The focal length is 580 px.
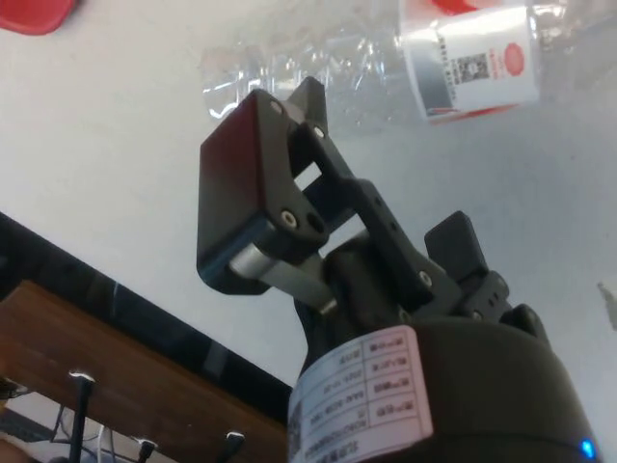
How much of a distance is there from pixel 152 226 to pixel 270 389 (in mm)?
396

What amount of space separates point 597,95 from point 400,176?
122 mm

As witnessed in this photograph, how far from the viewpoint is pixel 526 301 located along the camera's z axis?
0.450m

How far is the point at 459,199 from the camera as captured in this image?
0.384 metres

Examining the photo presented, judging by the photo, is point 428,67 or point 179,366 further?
point 179,366

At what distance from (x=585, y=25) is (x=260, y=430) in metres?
0.819

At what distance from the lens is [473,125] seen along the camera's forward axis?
0.337 metres

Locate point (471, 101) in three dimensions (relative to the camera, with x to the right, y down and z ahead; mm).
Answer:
(69, -60, 252)

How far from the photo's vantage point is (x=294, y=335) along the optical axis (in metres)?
0.583

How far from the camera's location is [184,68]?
35.5 cm

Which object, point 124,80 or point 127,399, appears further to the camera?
point 127,399

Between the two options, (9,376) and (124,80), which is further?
(9,376)

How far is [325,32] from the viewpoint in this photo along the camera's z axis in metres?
0.297

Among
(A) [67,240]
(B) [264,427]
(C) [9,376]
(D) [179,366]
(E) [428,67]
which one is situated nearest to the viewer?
(E) [428,67]

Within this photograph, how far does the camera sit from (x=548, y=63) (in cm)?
23.2

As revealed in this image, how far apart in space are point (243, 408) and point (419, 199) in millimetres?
585

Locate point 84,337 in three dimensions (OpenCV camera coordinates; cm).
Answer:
(-31.0, 13.1, 80.9)

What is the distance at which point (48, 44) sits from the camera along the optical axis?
366 mm

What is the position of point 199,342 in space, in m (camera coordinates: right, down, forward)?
(-0.141, 0.128, 0.743)

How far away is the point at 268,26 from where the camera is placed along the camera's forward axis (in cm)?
31.9

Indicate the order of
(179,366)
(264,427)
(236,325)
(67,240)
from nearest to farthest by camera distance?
(67,240) → (236,325) → (179,366) → (264,427)

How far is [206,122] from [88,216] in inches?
7.14

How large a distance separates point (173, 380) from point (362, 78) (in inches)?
27.16
